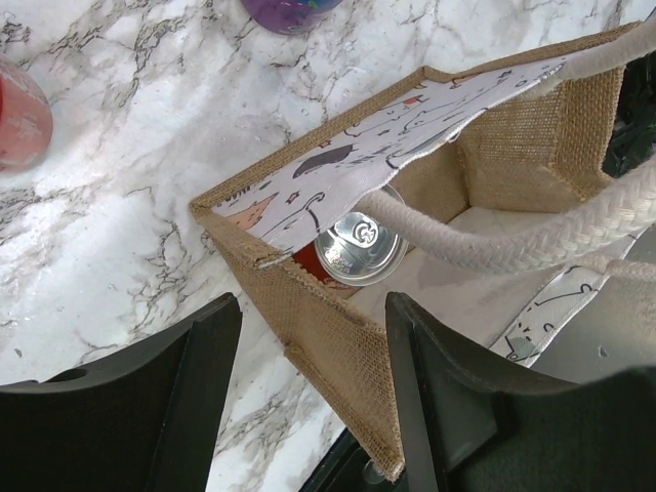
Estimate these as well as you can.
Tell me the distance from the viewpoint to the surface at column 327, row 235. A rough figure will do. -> 0.19 m
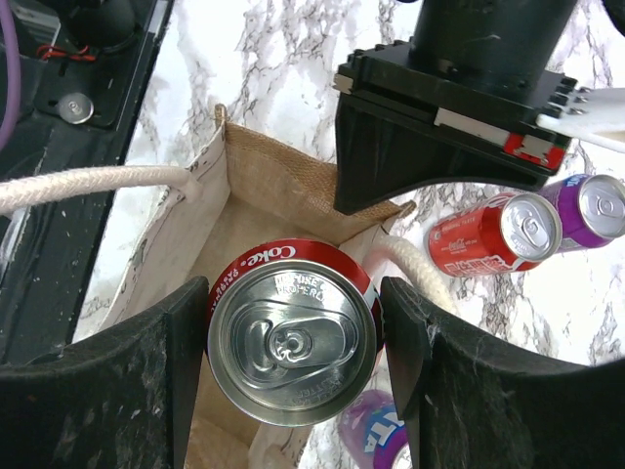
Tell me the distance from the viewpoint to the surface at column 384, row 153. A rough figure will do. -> 0.20 m
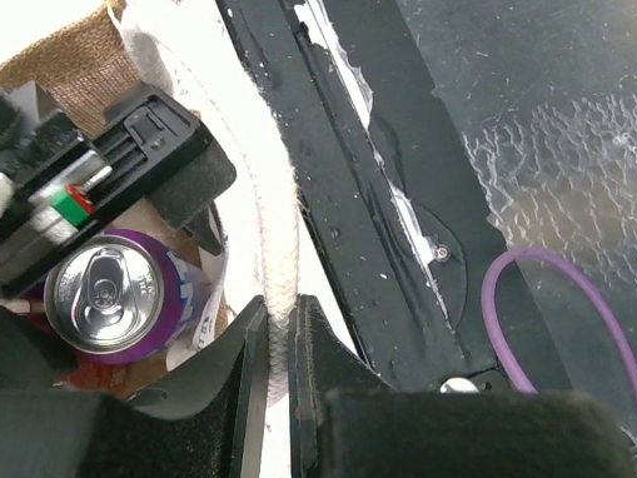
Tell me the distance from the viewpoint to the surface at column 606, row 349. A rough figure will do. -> 0.35 m
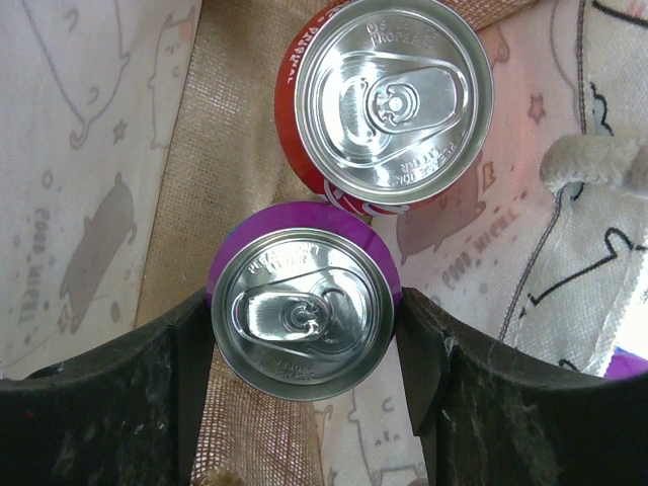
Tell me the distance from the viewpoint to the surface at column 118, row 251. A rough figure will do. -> 0.19 m
